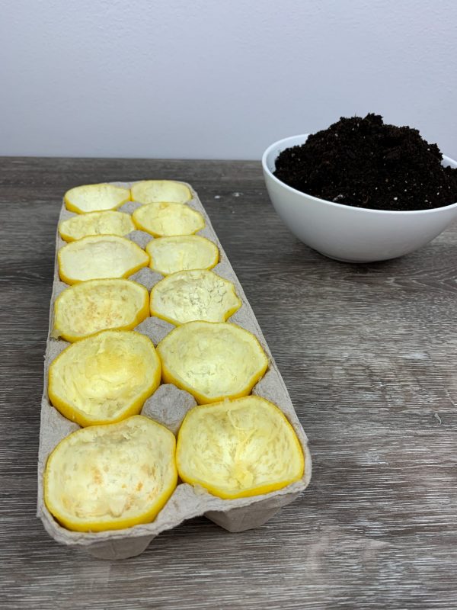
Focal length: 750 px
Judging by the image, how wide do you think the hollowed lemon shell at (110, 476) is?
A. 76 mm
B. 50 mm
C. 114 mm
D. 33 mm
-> B. 50 mm
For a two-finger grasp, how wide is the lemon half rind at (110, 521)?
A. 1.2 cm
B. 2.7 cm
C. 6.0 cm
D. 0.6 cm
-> C. 6.0 cm
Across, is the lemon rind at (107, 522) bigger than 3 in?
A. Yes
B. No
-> B. No
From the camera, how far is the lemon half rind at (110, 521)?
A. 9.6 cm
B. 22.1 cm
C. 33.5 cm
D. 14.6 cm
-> C. 33.5 cm
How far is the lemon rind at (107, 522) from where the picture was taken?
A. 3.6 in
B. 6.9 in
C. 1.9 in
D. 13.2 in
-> D. 13.2 in
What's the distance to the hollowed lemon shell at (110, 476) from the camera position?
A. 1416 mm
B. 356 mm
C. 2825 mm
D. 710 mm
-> B. 356 mm
